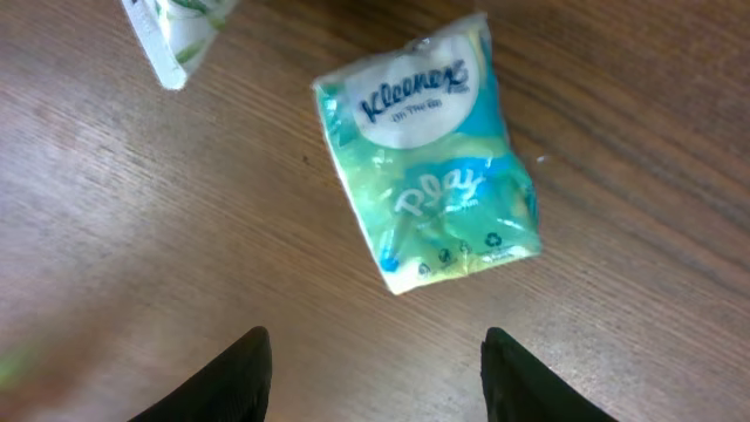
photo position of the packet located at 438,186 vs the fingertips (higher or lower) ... Higher.
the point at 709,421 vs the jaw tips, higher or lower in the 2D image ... Lower.
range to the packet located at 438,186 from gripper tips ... 47 mm.
